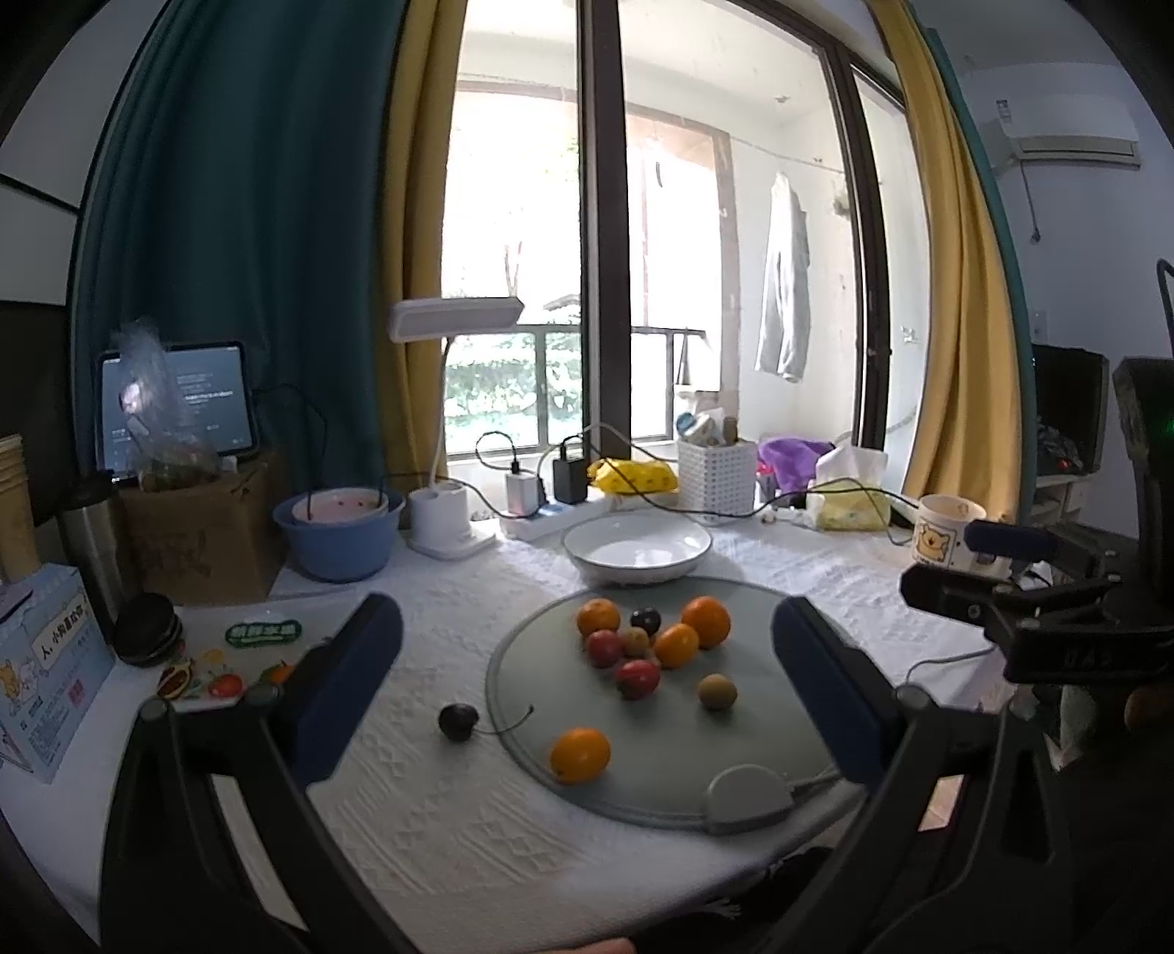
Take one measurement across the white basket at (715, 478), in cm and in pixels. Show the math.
True size ≈ 11.4 cm
Edge pixels: (679, 482), (755, 482)
Size in pixels = 755 - 679 = 76 px
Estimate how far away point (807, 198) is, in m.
1.50
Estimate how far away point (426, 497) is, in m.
0.58
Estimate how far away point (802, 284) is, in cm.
145.2
